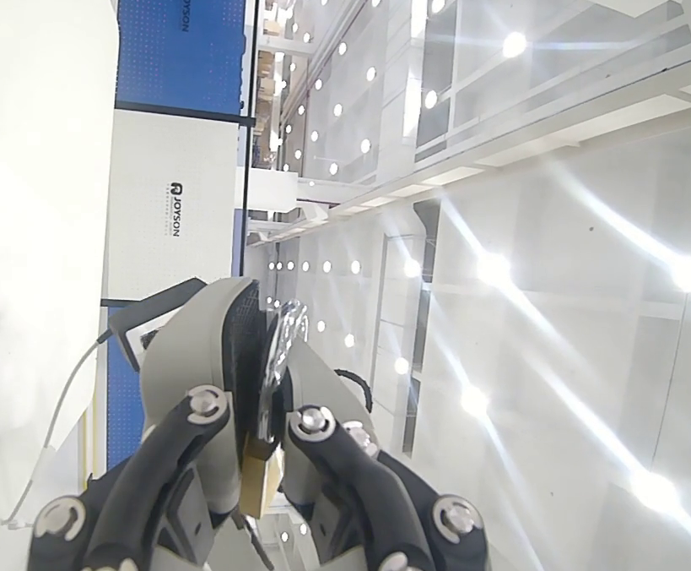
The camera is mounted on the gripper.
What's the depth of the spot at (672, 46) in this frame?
About 383.4 cm.

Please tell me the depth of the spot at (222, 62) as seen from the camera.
268.3 cm.

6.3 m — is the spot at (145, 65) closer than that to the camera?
Yes.

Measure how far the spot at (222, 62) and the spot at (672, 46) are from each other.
Best guess: 379.7 cm.

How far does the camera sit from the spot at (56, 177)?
I'd estimate 35.7 cm.

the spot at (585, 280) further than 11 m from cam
No.

